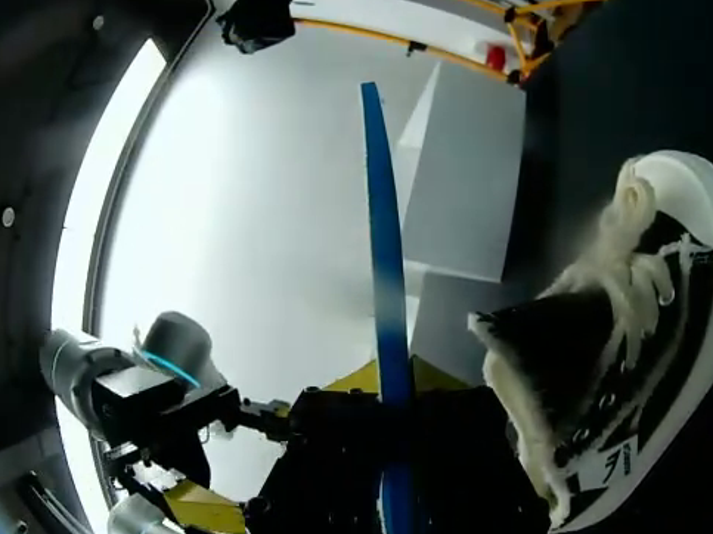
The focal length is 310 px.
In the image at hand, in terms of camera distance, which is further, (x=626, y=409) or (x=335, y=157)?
(x=335, y=157)

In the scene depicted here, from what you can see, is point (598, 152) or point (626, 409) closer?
point (626, 409)

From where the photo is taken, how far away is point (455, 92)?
0.353 m

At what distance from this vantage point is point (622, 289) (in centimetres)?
9.1

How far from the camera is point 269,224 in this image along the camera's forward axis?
1.534m

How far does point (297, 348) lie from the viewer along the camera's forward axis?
5.031 feet

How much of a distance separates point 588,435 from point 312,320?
1496 mm

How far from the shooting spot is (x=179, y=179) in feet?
4.963

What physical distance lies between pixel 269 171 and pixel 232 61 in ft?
2.843

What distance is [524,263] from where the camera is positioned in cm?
31.6

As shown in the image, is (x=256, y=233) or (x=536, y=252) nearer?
(x=536, y=252)

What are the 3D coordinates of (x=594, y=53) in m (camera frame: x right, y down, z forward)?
(0.246, -0.229, 0.200)

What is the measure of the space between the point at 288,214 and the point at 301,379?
84.3 cm

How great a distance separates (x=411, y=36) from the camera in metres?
1.743

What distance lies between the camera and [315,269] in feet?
5.061

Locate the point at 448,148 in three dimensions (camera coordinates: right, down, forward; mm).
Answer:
(111, -147, 355)

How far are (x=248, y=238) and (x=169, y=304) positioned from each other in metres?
0.614

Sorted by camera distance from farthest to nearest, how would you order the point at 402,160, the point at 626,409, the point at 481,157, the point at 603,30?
the point at 402,160 → the point at 481,157 → the point at 603,30 → the point at 626,409

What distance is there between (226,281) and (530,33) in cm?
242.4

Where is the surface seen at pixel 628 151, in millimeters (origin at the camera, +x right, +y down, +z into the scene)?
(215, -92, 166)

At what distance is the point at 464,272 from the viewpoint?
36.5 centimetres

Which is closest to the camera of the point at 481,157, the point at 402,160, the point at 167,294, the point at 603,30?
the point at 603,30

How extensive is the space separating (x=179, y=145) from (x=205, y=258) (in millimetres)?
696
